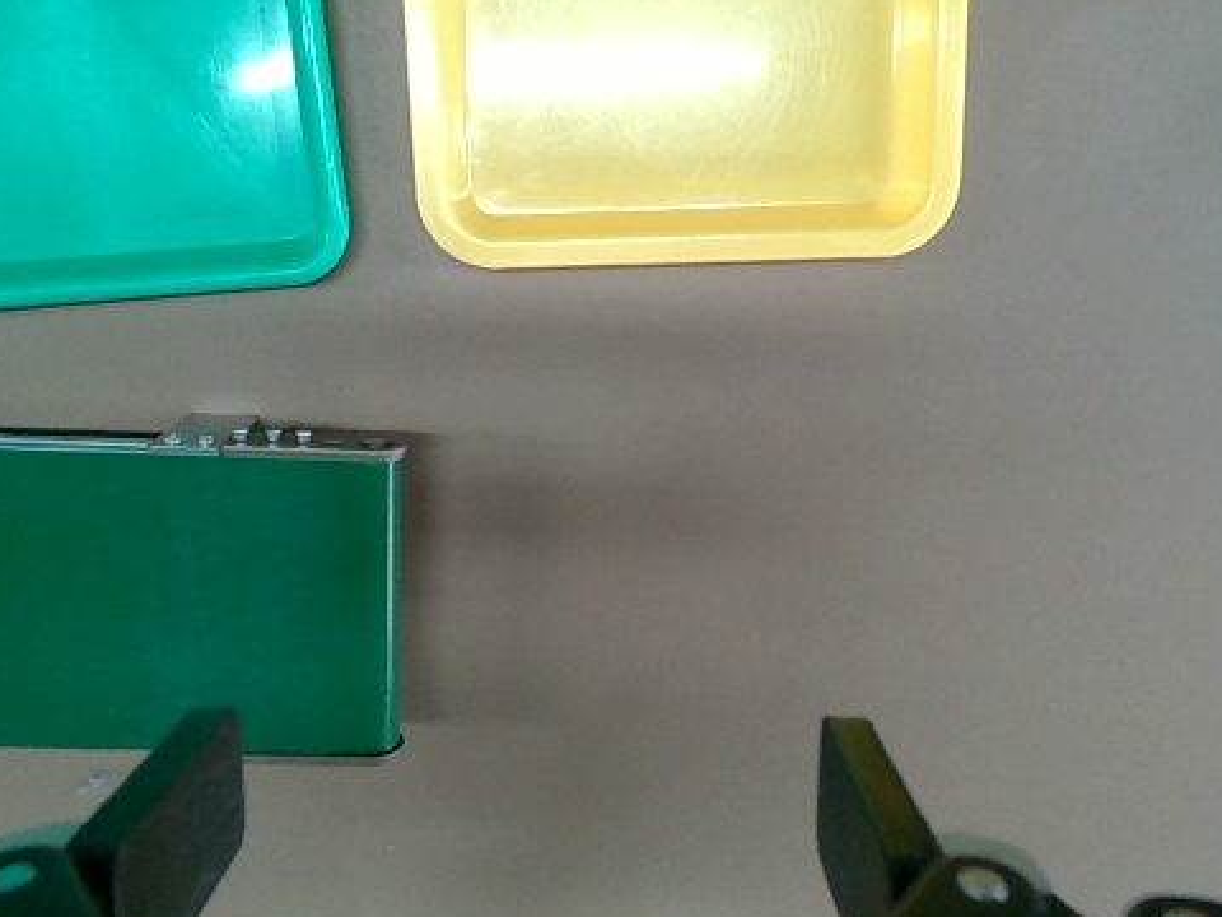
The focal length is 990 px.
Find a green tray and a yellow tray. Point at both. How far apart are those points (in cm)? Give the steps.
Green tray: pixel (39, 19), depth ≈ 47.0 cm
Yellow tray: pixel (688, 19), depth ≈ 48.4 cm
Offset across the image ≈ 31.4 cm
Depth offset = 48.4 - 47.0 = 1.4 cm
Distance = sqrt(offset across the image^2 + depth offset^2) = sqrt(31.4^2 + 1.4^2) = 31.4 cm
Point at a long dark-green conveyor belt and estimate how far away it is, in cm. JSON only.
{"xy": [87, 582], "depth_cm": 45.6}
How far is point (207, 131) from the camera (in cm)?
48.4
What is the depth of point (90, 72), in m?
0.476
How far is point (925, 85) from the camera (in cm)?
48.4
